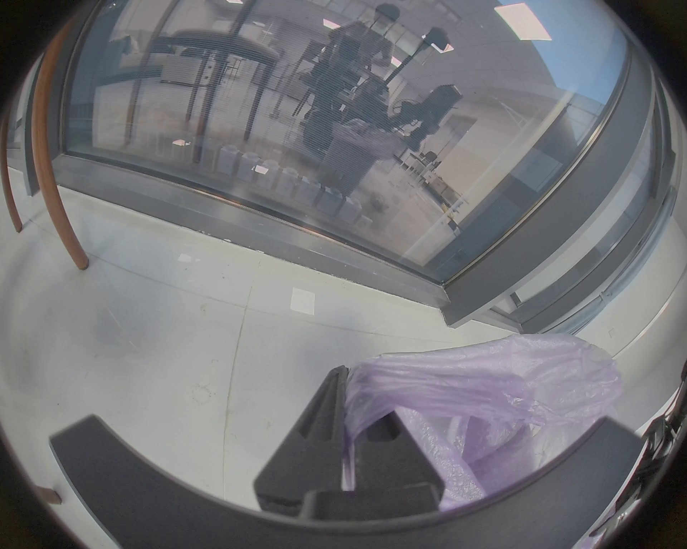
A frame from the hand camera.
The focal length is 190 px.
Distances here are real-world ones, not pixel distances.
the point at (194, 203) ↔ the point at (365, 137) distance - 14.9 in
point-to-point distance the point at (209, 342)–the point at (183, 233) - 9.7 in
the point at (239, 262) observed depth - 14.0 in
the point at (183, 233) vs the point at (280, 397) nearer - The point at (280, 397)
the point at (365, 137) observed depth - 12.3 in
